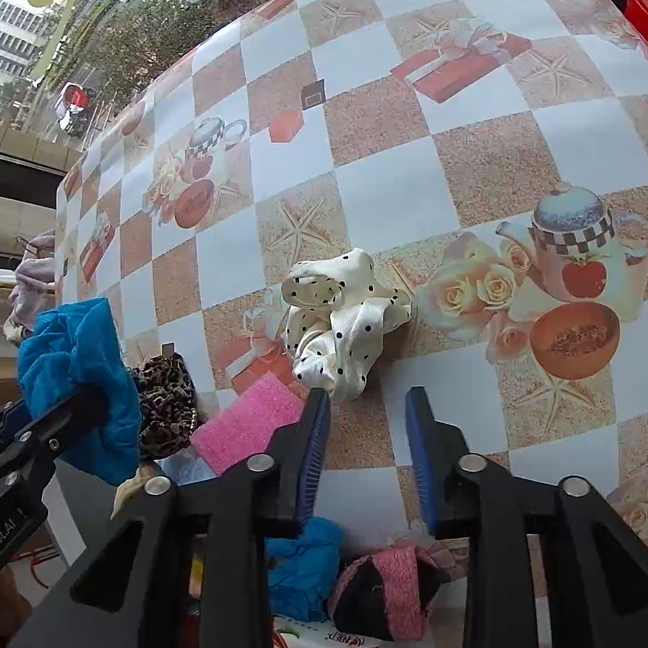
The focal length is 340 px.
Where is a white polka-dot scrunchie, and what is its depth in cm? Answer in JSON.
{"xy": [337, 319], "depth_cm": 15.3}
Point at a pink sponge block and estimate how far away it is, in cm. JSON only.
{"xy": [241, 430], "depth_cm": 17.7}
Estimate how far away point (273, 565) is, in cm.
16.2
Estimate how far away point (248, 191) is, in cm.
23.4
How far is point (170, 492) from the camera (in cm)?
5.9
